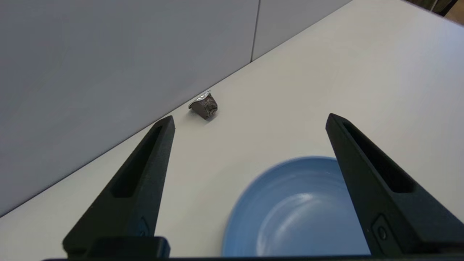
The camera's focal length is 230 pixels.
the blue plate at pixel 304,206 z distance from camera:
25 cm
